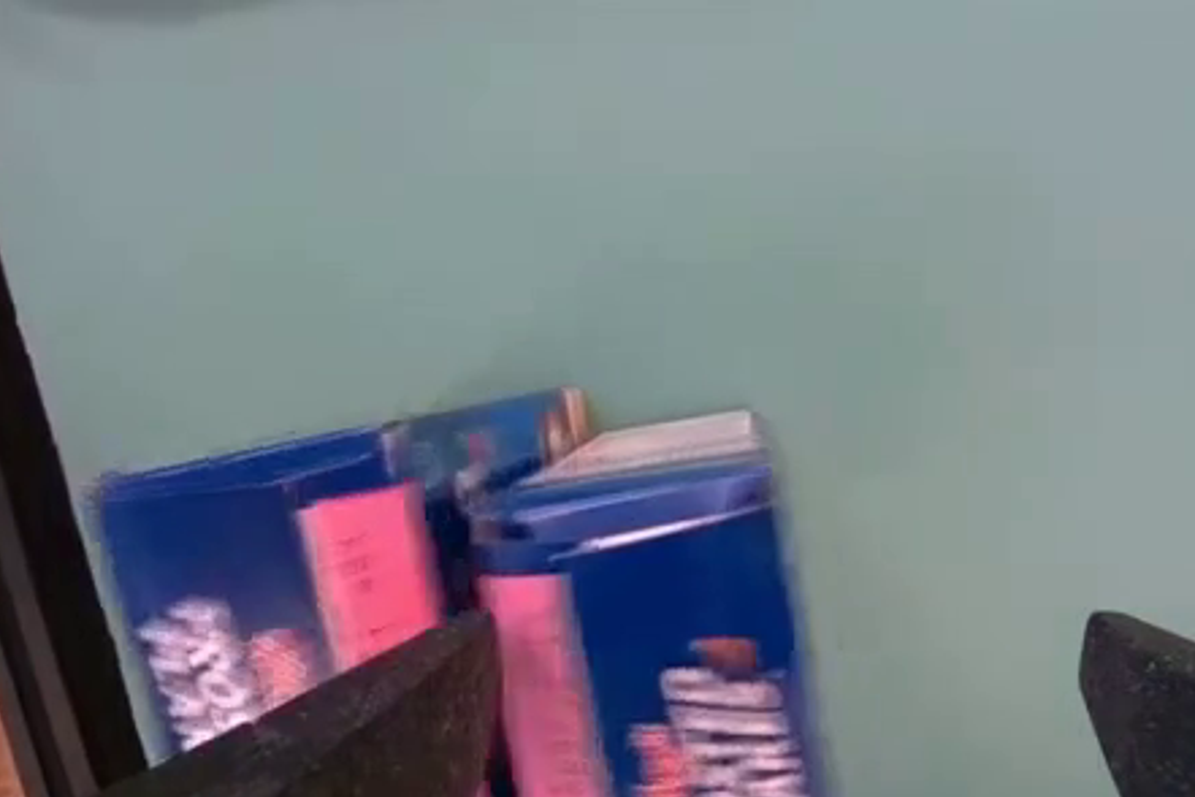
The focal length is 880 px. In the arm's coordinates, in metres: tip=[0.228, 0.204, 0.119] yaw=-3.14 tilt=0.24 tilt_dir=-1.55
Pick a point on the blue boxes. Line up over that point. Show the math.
Blue boxes: pixel (681, 706)
Spot straight below the gripper: (793, 640)
Error right in the image ≈ -0.015 m
Error up in the image ≈ -0.009 m
Image right, in the arm's axes = (cos(yaw), sin(yaw)) = (cos(-3.14), sin(-3.14)) = (-1.000, -0.002)
Image up, in the arm's axes = (-sin(yaw), cos(yaw)) = (0.002, -1.000)
Move = error right * image right + error up * image up = -0.015 * (-1.000, -0.002) + (-0.009) * (0.002, -1.000) = (0.015, 0.009) m
New position = tip + move = (0.228, 0.204) + (0.015, 0.009) = (0.243, 0.213) m
Length of the move = sqrt(0.015^2 + 0.009^2) = 0.017 m
Already lined up (within 0.02 m)? 0.017 < 0.02, so yes
